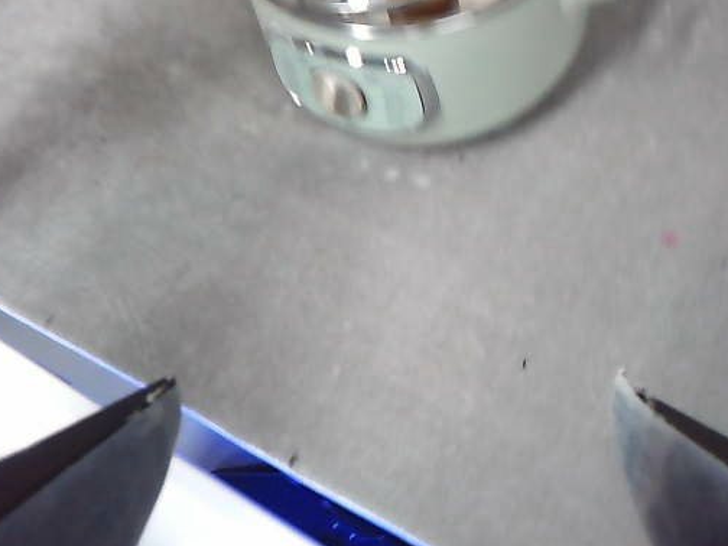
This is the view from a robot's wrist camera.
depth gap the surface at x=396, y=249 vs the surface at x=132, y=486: 35.7 centimetres
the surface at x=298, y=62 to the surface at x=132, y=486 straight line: 35.6 centimetres
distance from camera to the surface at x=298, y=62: 42.3 centimetres
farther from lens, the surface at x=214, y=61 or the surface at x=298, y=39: the surface at x=214, y=61
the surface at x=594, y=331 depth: 41.8 centimetres
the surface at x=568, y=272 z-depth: 43.8 centimetres
